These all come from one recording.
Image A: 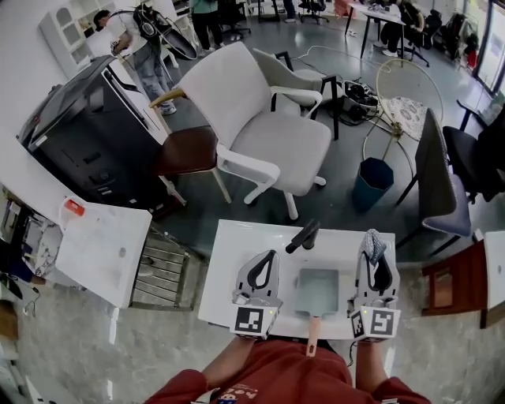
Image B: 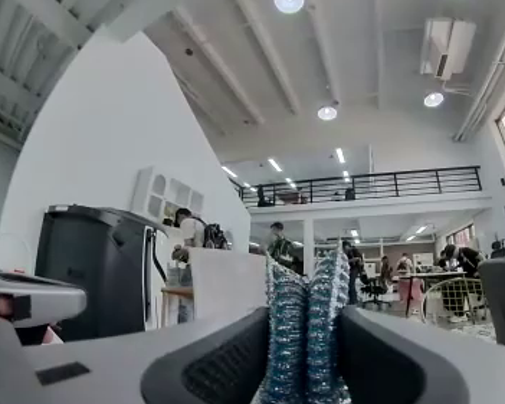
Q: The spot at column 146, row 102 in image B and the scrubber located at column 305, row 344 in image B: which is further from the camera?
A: The spot at column 146, row 102 in image B.
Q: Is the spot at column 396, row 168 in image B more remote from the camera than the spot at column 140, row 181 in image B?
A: Yes.
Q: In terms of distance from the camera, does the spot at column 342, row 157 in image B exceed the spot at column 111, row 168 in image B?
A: Yes.
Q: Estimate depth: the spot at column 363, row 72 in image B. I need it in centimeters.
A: About 471 centimetres.
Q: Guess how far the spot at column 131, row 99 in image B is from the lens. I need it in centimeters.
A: About 261 centimetres.
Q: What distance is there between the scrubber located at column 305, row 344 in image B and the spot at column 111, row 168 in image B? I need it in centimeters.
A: About 279 centimetres.
